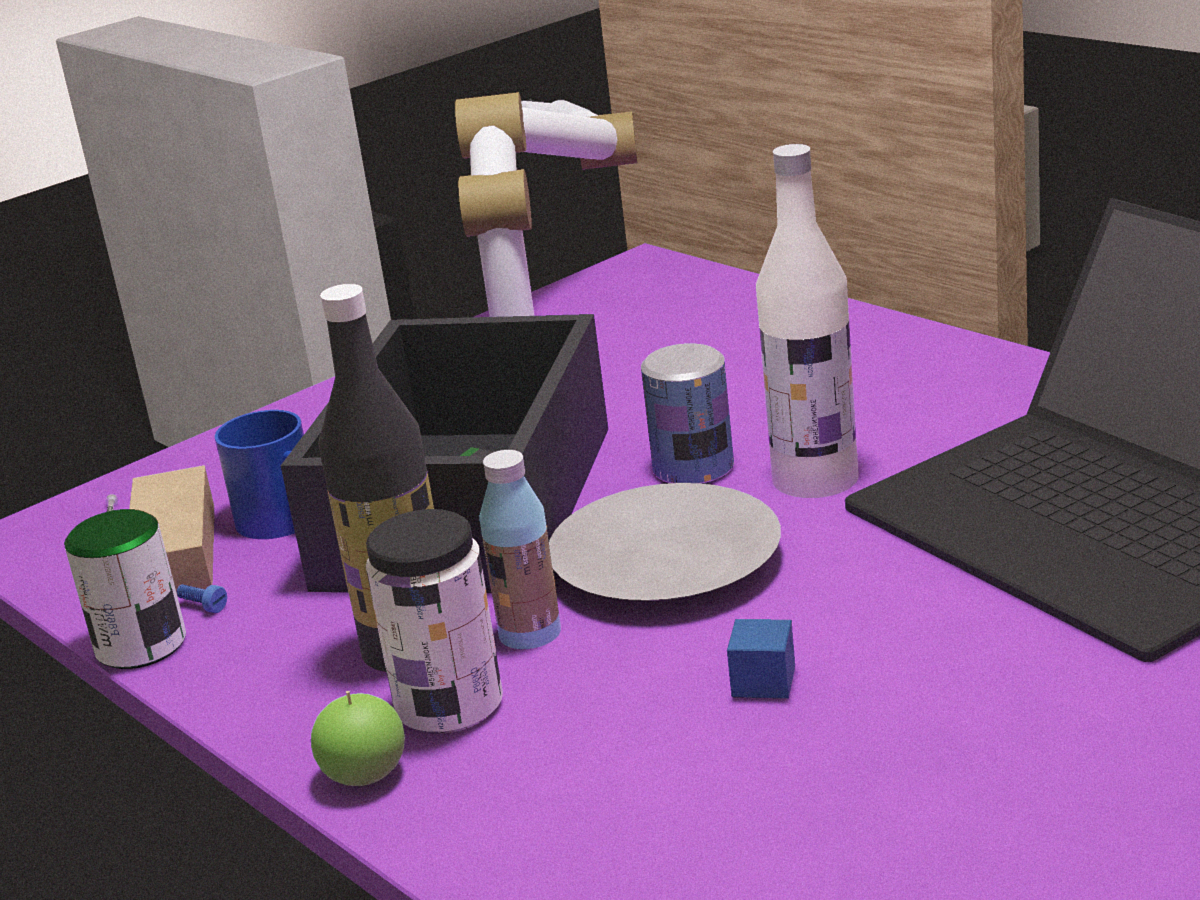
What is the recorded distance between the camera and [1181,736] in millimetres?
1240

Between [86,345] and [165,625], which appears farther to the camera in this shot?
[86,345]

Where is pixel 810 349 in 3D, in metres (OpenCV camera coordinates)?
(0.175, -0.084, 1.535)

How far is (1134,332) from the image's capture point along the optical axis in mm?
1595

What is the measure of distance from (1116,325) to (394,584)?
2.318ft

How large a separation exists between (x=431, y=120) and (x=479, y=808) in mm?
5223

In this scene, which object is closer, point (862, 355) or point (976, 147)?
point (862, 355)

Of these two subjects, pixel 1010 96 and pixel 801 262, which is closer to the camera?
pixel 801 262

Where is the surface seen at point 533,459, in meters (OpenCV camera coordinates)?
(-0.054, 0.008, 1.501)

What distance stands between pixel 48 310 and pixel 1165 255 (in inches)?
156.69

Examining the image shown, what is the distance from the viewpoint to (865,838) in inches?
46.59

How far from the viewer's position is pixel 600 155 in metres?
2.086

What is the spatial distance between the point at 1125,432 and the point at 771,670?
1.487ft

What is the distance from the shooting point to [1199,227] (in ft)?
5.133

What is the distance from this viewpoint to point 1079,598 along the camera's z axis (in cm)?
138.4

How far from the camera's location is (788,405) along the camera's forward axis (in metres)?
1.564

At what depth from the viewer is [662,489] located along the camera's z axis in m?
1.596
